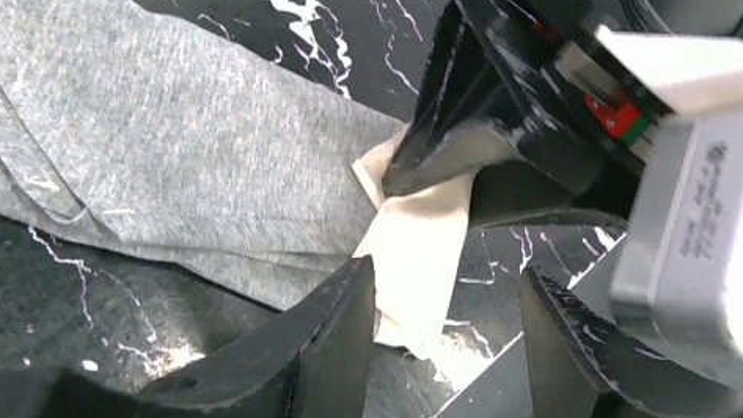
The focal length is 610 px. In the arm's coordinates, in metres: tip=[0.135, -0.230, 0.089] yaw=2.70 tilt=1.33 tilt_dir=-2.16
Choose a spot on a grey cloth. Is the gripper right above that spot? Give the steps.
Grey cloth: at (117, 128)
Going straight down, the gripper lands at: (328, 338)
Offset right in the image ≈ -0.080 m
Offset up in the image ≈ 0.054 m
Image right, in the arm's axes = (cos(yaw), sin(yaw)) = (cos(2.70), sin(2.70)) = (-0.904, 0.427)
Image up, in the arm's axes = (-sin(yaw), cos(yaw)) = (-0.427, -0.904)
Move = offset right * image right + offset up * image up = -0.080 * (-0.904, 0.427) + 0.054 * (-0.427, -0.904) = (0.049, -0.083) m
New position = tip + move = (0.135, -0.230) + (0.049, -0.083) = (0.184, -0.313) m
Distance to move = sqrt(0.049^2 + (-0.083)^2) = 0.096 m
Lined up (within 0.02 m)? 0.096 >= 0.02, so no
